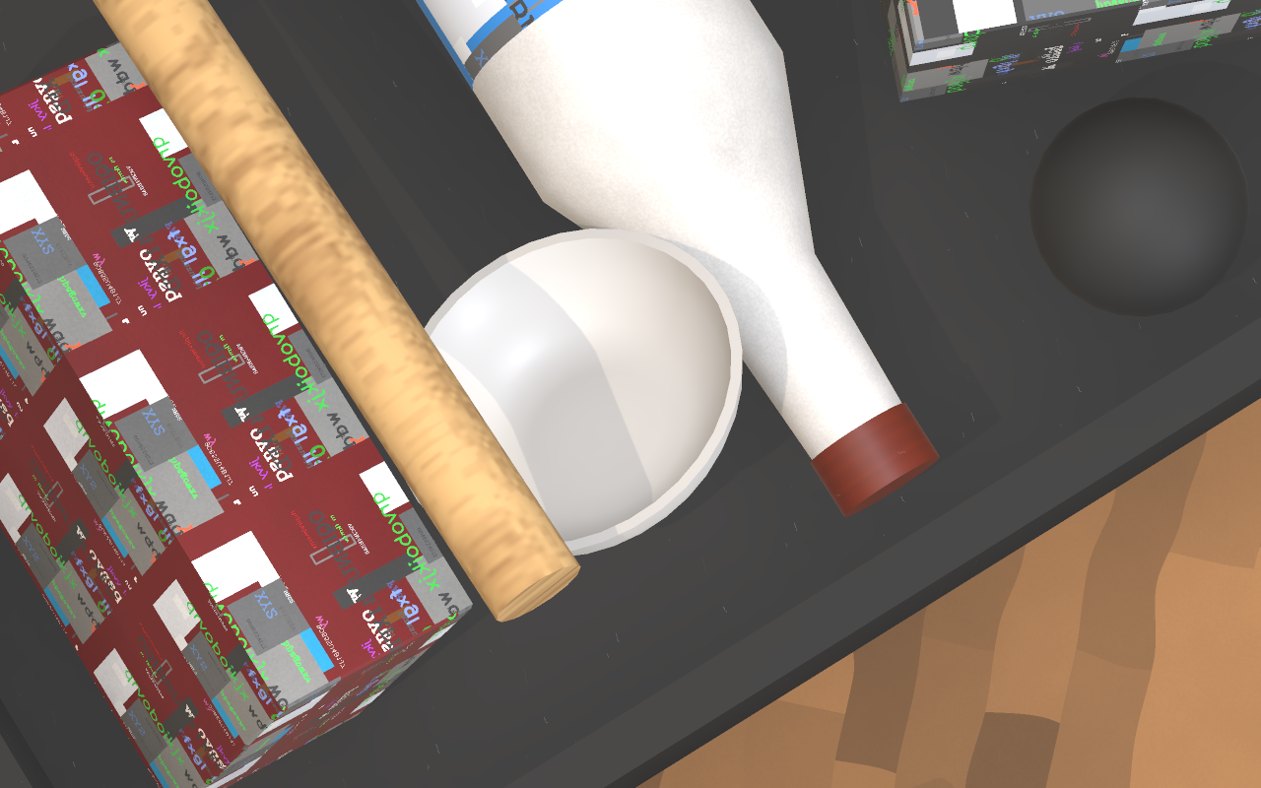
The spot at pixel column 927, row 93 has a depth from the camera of 1.32 m.
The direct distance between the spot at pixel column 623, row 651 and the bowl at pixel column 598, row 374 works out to 0.08 m.
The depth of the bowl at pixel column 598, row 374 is 1.28 m.
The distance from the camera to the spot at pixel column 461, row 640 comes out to 1.30 m.
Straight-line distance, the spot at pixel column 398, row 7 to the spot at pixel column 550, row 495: 0.16 m.
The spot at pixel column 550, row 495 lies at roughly 1.26 m from the camera.
